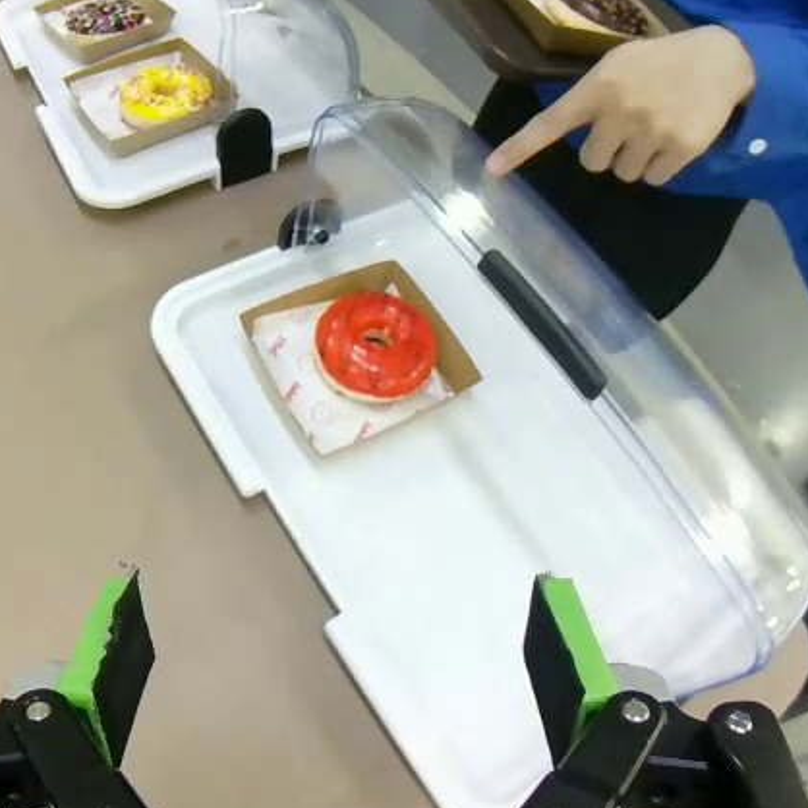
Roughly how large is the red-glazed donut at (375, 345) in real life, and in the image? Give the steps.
True size ≈ 9.0 cm
Opposite edges: (316, 346), (435, 346)
Apparent size = 435 − 316 = 119 px
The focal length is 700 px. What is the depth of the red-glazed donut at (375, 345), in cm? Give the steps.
Depth = focal length × true size / apparent size = 700 × 9.0 / 119 = 52.9 cm
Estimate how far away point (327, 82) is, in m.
0.668
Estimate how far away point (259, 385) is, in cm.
52.3
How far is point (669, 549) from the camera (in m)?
0.494
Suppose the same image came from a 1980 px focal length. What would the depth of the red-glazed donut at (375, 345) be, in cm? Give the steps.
Depth = focal length × true size / apparent size = 1980 × 9.0 / 119 = 149.7 cm
